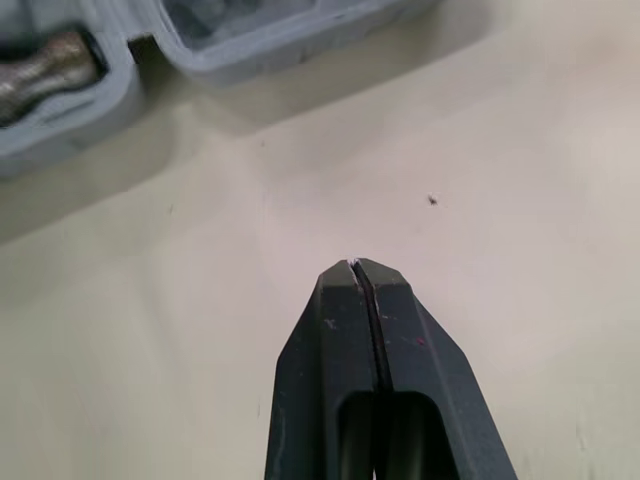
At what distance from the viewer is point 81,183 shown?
0.395ft

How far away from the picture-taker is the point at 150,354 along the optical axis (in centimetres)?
11.8

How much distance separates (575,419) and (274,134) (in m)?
0.13

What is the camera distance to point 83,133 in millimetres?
118

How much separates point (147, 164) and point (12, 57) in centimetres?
4.8

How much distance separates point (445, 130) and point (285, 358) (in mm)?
97

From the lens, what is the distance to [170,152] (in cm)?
12.3

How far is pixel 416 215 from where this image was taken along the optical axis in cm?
12.7

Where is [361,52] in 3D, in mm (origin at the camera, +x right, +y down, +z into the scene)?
(11, -61, 128)

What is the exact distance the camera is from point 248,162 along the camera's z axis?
0.411ft

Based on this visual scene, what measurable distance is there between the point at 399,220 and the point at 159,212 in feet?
0.25

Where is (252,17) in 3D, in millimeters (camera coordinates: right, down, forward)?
(-23, -67, 119)

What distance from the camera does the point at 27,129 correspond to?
115mm

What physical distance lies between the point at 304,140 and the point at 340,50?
32 mm

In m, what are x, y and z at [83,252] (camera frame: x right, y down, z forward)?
(-0.075, 0.004, 0.120)

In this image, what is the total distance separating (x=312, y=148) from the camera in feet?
0.42

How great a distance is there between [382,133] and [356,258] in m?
0.04

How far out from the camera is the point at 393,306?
70 mm

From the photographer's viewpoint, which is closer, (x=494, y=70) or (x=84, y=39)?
(x=84, y=39)
